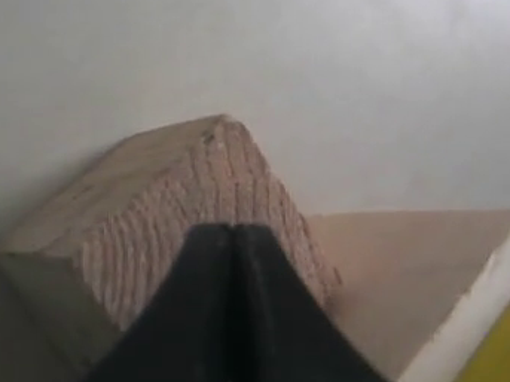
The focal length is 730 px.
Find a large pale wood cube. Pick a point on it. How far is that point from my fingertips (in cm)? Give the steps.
Where the fingertips would meet: pixel (240, 279), depth ≈ 12.0 cm
Large pale wood cube: pixel (89, 259), depth ≈ 13.3 cm
Forward = object depth - fingertip depth = 13.3 - 12.0 = 1.3 cm
Right of the fingertips ≈ -2.7 cm
Down from the fingertips ≈ 0.0 cm
Straight-line distance = √(forward² + right² + down²) = √(1.3² + (-2.7)² + 0.0²) = 3.0 cm
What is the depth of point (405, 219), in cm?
19.2
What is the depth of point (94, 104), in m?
0.193
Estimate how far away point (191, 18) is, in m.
0.214
